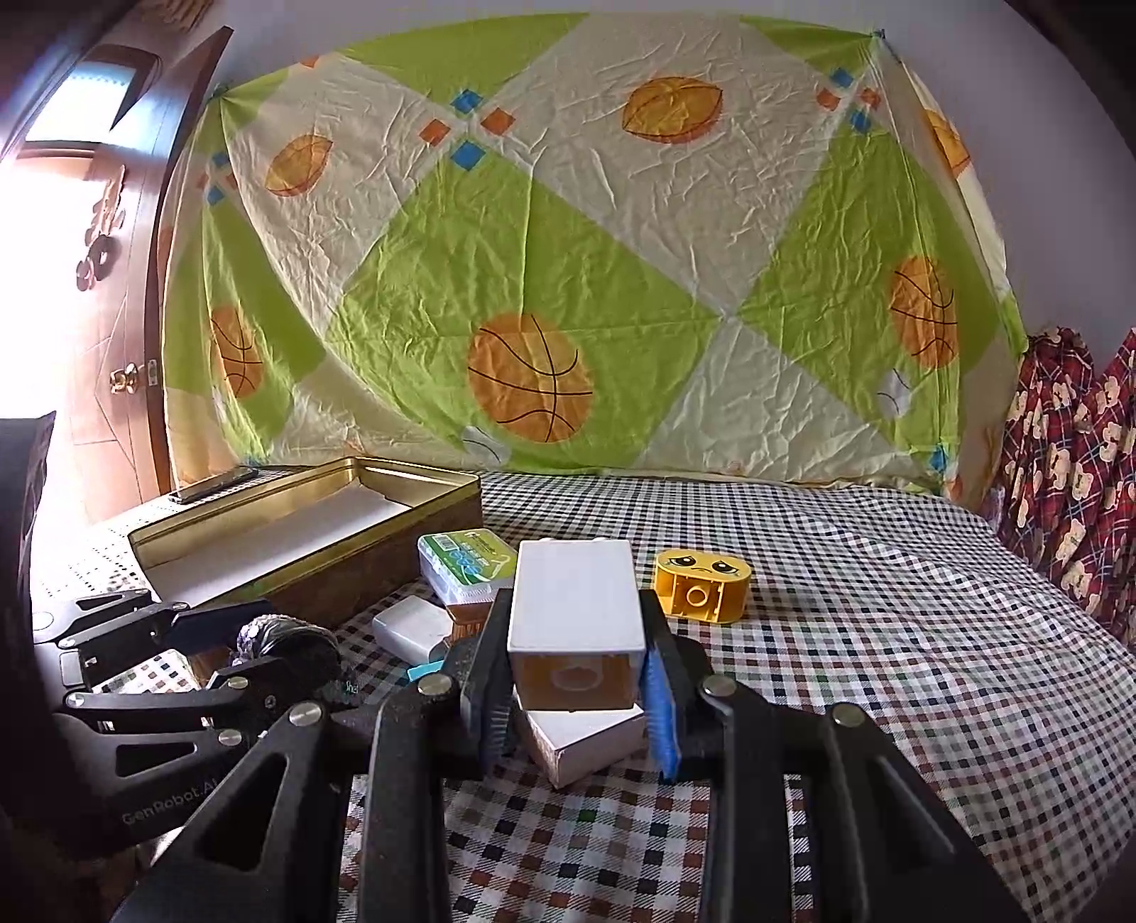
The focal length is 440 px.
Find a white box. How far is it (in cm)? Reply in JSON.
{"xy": [577, 645], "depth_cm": 9.2}
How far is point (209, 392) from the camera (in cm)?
56.9
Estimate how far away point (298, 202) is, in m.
0.453
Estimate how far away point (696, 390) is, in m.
0.492
